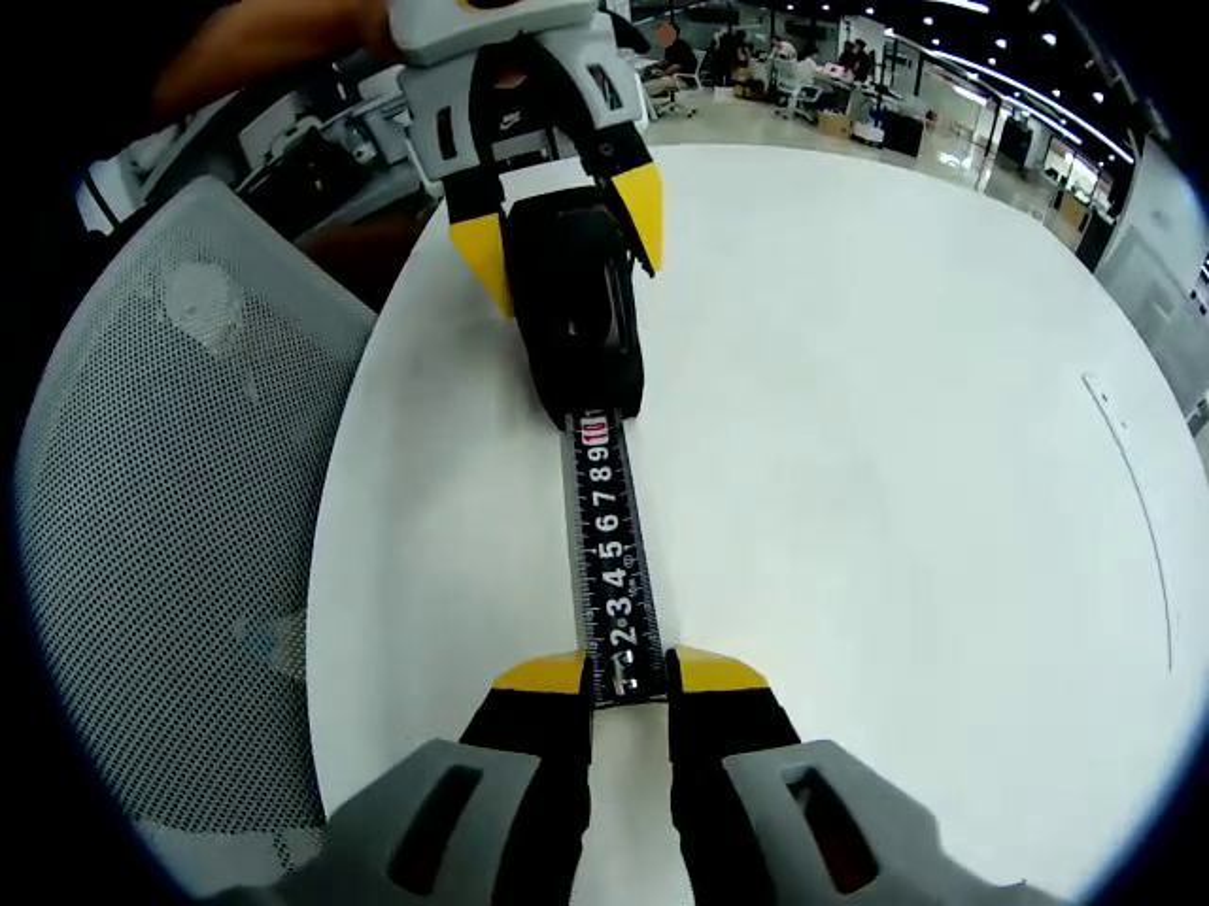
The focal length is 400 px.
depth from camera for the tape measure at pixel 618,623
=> 12.2 cm.
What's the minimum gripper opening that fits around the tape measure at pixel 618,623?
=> 2.5 cm.
